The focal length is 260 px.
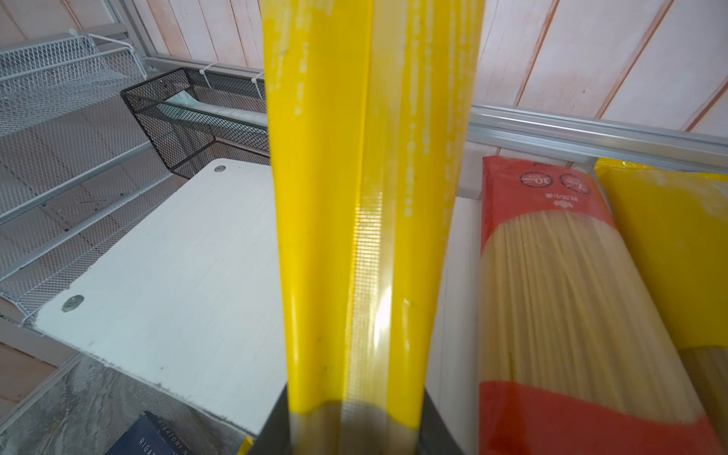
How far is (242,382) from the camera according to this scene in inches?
5.45

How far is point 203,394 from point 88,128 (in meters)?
0.569

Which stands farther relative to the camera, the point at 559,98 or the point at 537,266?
the point at 559,98

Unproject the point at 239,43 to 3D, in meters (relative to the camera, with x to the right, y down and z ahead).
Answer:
(-0.169, -0.268, 0.404)

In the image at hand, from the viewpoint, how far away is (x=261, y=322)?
0.529 feet

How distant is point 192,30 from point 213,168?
12.17 inches

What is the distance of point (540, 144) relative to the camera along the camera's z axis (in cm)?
25.6

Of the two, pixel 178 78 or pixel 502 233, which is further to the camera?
pixel 178 78

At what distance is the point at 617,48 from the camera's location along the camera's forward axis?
0.224 m

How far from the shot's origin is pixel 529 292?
5.32 inches

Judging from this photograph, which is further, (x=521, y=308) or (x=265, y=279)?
(x=265, y=279)

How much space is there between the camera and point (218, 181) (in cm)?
26.6

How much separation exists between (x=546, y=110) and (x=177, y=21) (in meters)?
0.566

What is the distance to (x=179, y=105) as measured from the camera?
34.6 centimetres

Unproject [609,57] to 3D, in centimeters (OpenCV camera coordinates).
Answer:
(23.8, -14.0, 22.9)

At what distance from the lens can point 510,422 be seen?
0.101 metres

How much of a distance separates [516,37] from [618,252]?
21.4 centimetres

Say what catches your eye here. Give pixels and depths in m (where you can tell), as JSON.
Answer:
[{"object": "yellow spaghetti bag", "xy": [355, 197]}, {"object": "red bag", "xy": [552, 276], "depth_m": 0.140}, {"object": "shelf", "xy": [177, 256], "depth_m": 0.202}]
